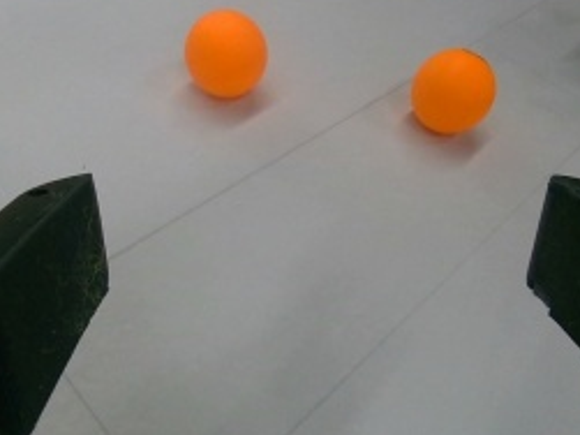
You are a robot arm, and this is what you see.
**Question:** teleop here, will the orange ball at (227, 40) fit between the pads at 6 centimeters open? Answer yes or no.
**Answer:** Yes

